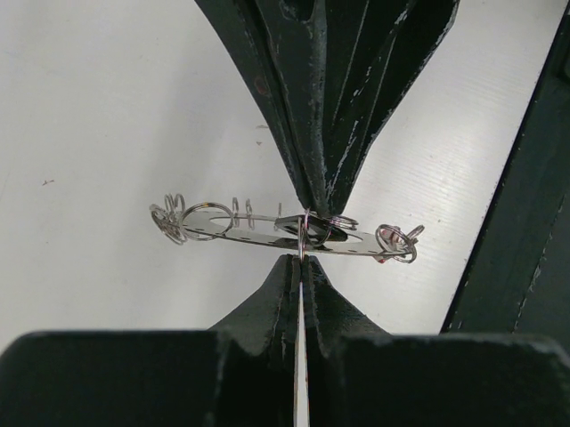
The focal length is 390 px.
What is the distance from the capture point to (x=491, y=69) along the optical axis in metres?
0.366

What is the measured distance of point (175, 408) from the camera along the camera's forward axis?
0.031 metres

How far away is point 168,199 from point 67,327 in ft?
0.531

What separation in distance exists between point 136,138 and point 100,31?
10.7 centimetres

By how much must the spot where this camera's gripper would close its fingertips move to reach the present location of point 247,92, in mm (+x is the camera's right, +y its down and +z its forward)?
(-42, -136, 225)

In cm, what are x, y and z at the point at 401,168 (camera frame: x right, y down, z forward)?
(11.3, -4.4, 37.2)

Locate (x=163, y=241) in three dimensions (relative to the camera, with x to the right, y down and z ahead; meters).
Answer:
(-0.117, 0.027, 0.381)

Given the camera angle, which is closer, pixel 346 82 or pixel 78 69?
pixel 346 82

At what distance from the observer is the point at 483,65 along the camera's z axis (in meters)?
0.366

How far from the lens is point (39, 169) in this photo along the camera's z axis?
383 mm

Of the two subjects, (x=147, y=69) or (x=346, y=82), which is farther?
(x=147, y=69)

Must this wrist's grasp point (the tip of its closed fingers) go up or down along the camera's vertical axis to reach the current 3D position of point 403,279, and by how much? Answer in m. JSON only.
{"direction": "down", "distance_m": 0.046}

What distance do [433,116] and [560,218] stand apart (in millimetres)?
163

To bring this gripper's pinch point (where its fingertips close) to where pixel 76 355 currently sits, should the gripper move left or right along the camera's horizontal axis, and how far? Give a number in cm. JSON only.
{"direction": "left", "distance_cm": 2.4}

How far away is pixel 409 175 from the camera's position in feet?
1.220

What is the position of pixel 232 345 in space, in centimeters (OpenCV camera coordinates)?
(-0.5, 1.3, 3.8)

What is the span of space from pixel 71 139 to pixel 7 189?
8.0 cm

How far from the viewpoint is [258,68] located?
0.105 meters

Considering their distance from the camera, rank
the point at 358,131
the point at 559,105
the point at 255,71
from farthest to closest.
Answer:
the point at 559,105 > the point at 358,131 > the point at 255,71

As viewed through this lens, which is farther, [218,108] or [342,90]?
[218,108]

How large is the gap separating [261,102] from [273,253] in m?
0.271

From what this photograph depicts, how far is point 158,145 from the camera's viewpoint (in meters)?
0.378

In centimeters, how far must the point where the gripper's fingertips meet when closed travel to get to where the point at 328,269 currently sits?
23.3

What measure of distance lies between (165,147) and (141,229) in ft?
0.273

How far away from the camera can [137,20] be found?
1.231 feet

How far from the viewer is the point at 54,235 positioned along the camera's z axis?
1.261 ft

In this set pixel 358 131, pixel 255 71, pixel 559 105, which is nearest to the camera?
pixel 255 71
